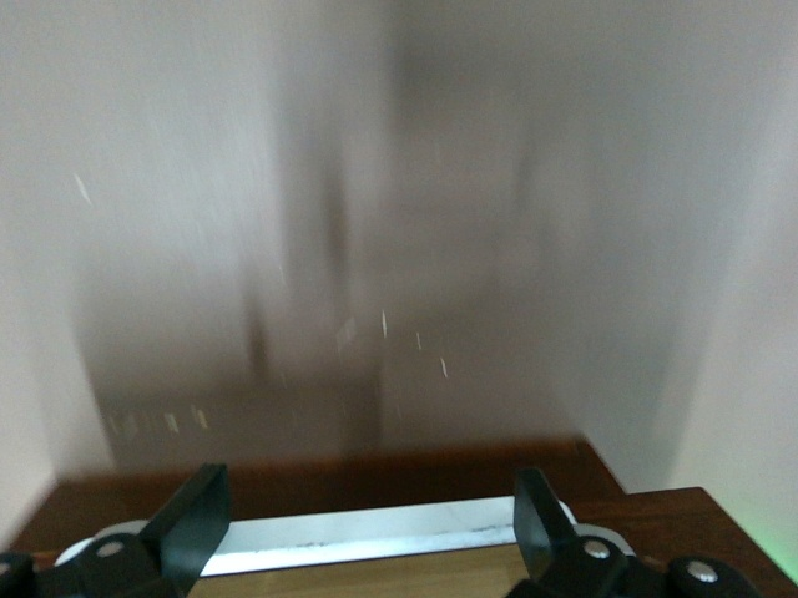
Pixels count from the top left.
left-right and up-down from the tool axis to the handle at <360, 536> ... 0.5 cm to the left, then 2.5 cm down
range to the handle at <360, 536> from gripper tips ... 1 inch
